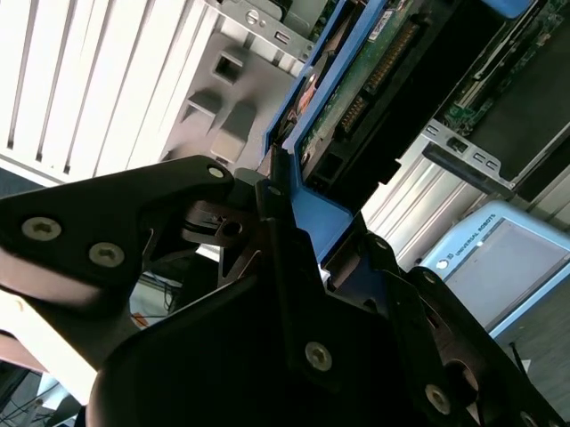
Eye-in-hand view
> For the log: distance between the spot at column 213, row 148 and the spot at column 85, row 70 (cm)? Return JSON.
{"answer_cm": 24.1}
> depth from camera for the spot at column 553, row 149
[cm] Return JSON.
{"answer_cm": 31.1}
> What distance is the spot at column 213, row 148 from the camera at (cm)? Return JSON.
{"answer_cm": 34.2}
